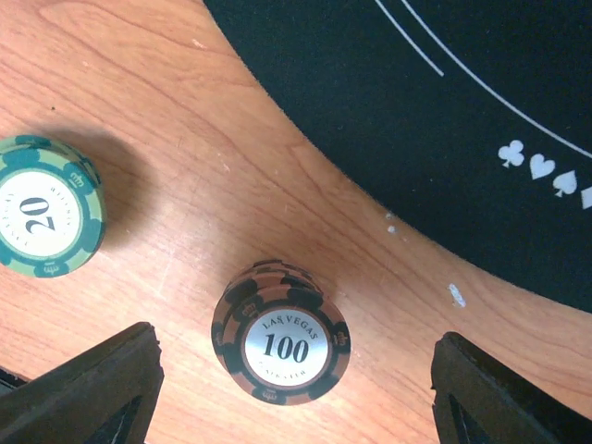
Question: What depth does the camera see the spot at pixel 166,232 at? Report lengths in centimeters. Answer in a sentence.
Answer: The distance between the camera and the spot at pixel 166,232 comes out to 13.1 centimeters.

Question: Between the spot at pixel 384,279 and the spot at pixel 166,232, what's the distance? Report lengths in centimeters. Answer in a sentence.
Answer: Going straight from the spot at pixel 384,279 to the spot at pixel 166,232 covers 8.1 centimeters.

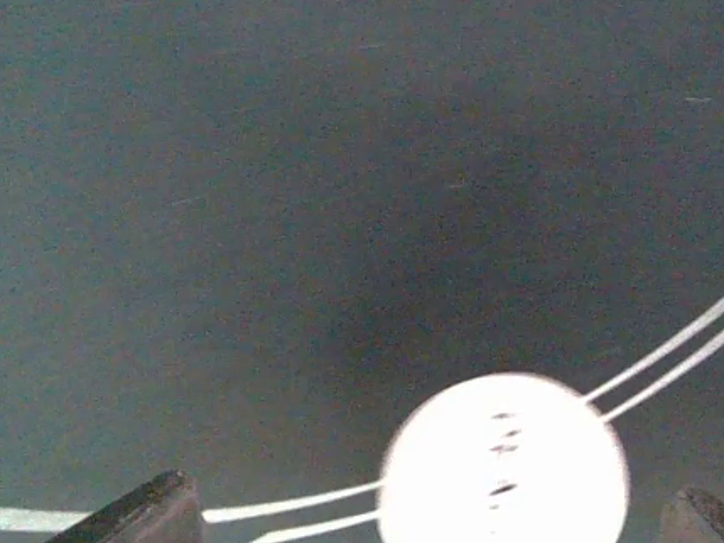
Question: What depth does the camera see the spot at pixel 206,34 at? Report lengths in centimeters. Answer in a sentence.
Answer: The distance between the camera and the spot at pixel 206,34 comes out to 13.4 centimeters.

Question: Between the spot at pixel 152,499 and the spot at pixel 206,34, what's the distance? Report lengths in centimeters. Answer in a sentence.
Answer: Going straight from the spot at pixel 152,499 to the spot at pixel 206,34 covers 9.2 centimeters.

